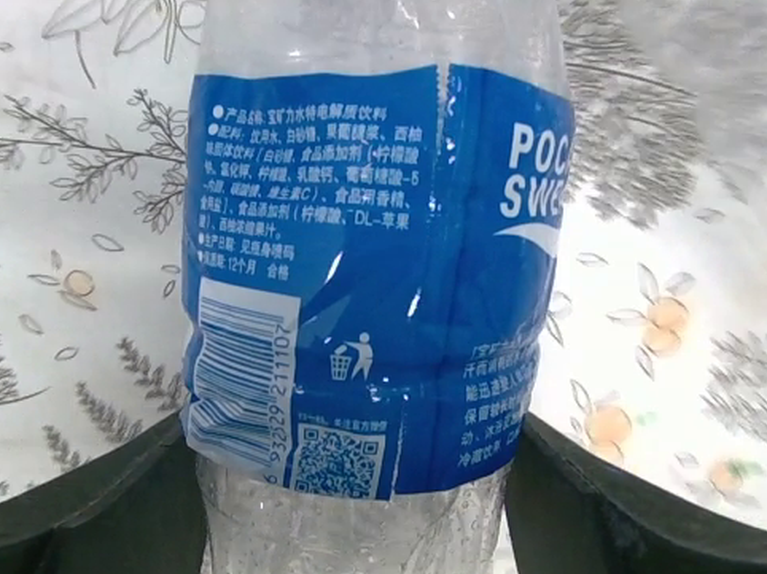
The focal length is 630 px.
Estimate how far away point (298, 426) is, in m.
0.097
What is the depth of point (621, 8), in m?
0.150
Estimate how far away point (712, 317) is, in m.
0.174
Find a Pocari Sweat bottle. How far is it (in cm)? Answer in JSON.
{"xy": [381, 142], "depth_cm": 8.8}
